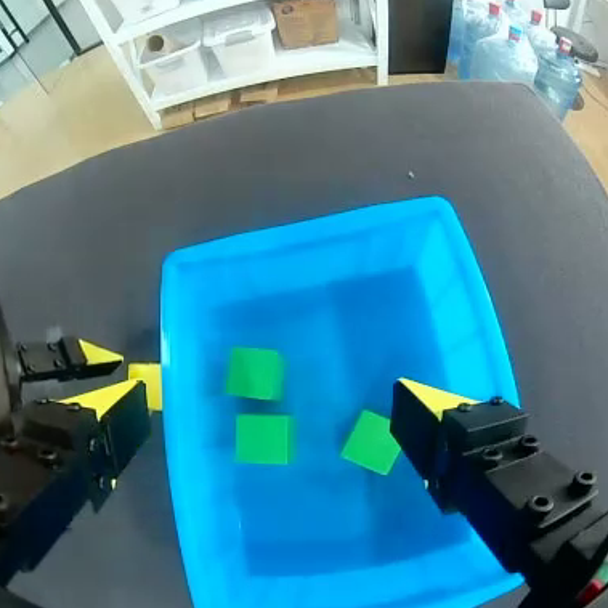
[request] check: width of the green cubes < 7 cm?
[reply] yes
